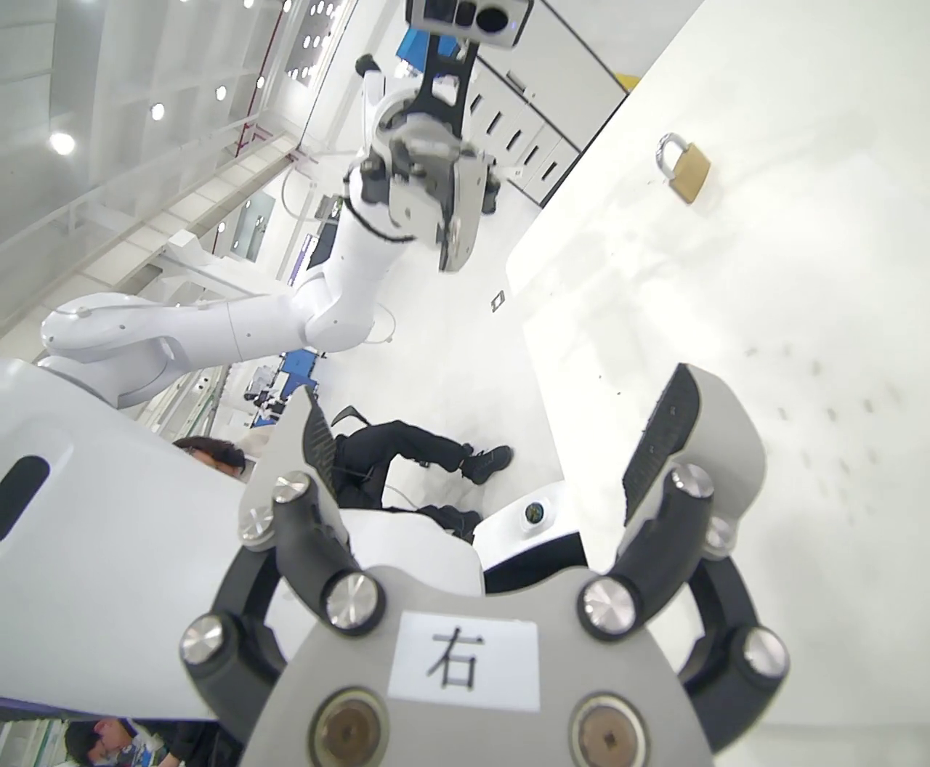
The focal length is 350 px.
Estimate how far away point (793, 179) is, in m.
0.253
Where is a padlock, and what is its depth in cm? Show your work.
Position in the image: (686, 169)
Opposite edges: (666, 180), (700, 149)
Size in the image = √((700 - 666)² + (180 - 149)²) = 46 px
Actual size ≈ 4.4 cm
Distance = focal length × actual size / size in the image = 350 × 4.4 / 46 = 33.5 cm
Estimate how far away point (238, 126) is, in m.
4.828
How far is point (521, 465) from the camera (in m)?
1.559
